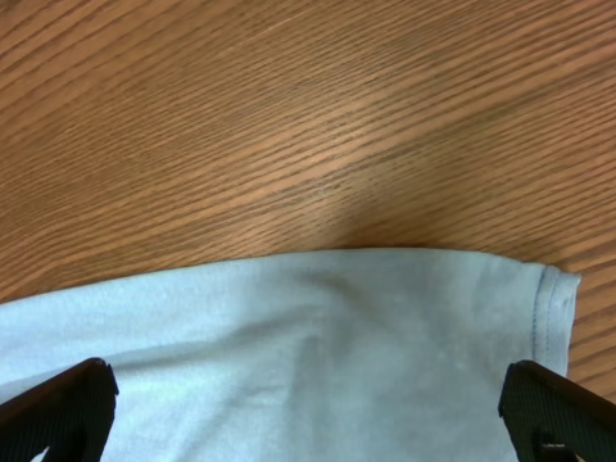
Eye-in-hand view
I'd like the distance from the camera to the surface at (529, 186).
It's roughly 8.2 in from the lens.
How far away from the viewer does the surface at (34, 371) sit?
Its depth is about 9.7 in.
If you stretched a string from the surface at (34, 371) straight to the surface at (100, 304), how long would it be?
Estimated: 2.3 in.
Please tell me the depth of the surface at (145, 112) as seen from the camera.
The camera is 9.2 in from the surface at (145, 112).
Estimate depth: the surface at (594, 316).
Somewhere near 8.2 in.
Tell me how far into the scene the surface at (585, 338) sits, measured from the camera.
It's 8.2 in away.
